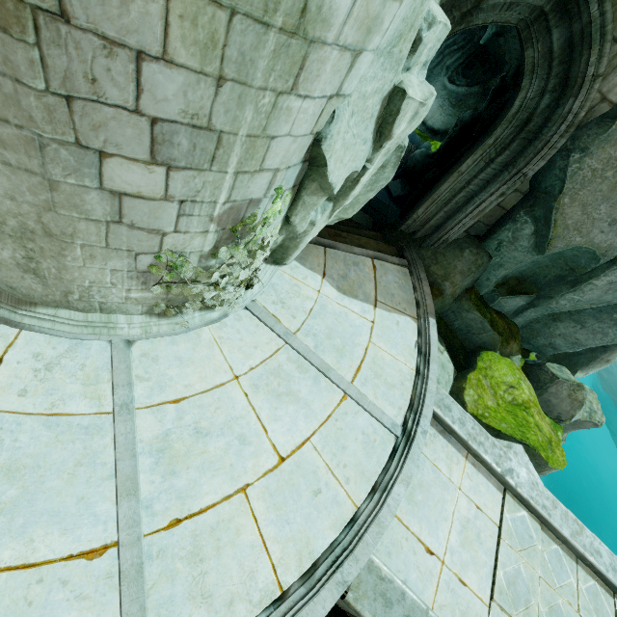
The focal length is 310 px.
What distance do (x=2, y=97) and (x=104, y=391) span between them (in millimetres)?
3241

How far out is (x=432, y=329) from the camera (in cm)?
748

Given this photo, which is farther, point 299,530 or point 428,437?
point 428,437

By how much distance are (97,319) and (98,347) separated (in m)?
0.38

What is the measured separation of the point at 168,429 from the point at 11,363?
6.55ft

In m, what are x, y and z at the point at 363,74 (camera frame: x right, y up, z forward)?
(0.56, 2.37, 3.13)

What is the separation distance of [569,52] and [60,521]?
9947mm

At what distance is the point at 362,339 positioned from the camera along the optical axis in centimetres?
652

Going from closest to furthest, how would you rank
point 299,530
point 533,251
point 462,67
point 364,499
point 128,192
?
point 128,192 → point 299,530 → point 364,499 → point 533,251 → point 462,67

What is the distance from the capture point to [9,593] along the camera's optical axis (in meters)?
2.89

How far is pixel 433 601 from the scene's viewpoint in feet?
15.3

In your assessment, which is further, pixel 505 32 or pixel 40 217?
pixel 505 32

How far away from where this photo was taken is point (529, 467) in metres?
6.75

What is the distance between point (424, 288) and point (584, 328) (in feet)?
17.5

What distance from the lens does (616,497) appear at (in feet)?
62.6

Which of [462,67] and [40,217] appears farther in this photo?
[462,67]

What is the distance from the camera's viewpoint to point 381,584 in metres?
4.24

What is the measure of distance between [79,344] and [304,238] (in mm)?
3672

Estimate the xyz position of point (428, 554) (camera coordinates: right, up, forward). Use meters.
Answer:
(1.94, -3.98, 4.98)

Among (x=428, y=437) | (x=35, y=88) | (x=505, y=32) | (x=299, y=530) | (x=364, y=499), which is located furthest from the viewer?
(x=505, y=32)

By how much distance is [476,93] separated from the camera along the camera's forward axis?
1365 cm

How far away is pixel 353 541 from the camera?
436 centimetres

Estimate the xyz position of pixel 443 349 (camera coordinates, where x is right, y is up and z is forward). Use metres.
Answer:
(3.80, -1.15, 8.66)
